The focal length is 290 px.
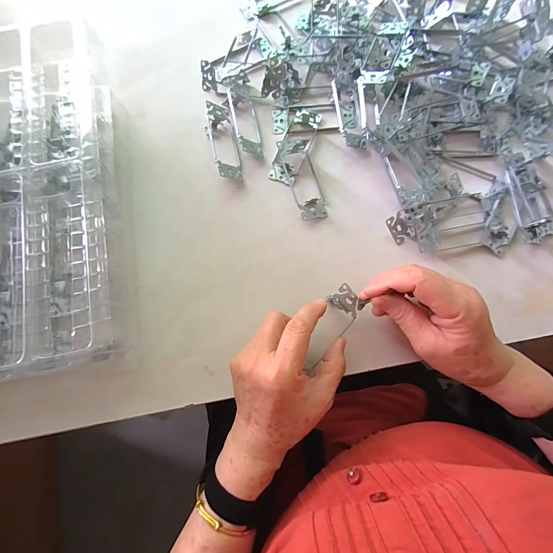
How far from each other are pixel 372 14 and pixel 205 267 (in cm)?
41.0

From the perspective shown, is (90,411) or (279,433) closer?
(279,433)

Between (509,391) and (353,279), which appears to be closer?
(509,391)

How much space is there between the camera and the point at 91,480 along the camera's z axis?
102.0 centimetres

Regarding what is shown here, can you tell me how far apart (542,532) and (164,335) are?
0.32 metres

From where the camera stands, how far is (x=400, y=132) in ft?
1.10

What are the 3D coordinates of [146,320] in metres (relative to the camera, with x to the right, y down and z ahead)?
(-0.146, 0.049, 0.324)

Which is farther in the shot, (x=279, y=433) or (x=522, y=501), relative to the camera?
(x=279, y=433)

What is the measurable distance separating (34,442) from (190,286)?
979 mm

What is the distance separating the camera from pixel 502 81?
13.40 inches

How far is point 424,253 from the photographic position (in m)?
0.33

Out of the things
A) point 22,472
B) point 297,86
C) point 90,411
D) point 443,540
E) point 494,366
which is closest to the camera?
point 443,540

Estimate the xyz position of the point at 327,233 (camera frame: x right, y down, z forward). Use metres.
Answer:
(0.060, -0.051, 0.344)

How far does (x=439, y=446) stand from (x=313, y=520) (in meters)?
0.14

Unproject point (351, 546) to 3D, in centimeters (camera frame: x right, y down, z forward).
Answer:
(4.5, 16.2, 17.3)

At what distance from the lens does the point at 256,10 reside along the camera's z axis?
40.9cm

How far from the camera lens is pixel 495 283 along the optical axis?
32.7 centimetres

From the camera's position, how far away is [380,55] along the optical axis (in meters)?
0.37

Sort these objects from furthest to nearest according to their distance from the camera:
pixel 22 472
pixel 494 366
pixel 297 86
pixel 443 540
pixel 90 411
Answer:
pixel 22 472, pixel 297 86, pixel 90 411, pixel 494 366, pixel 443 540

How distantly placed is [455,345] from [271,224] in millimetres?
223

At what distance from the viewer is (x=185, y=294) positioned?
0.33 meters

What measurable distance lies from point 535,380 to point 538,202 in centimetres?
21.4

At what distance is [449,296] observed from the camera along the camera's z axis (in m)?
0.24
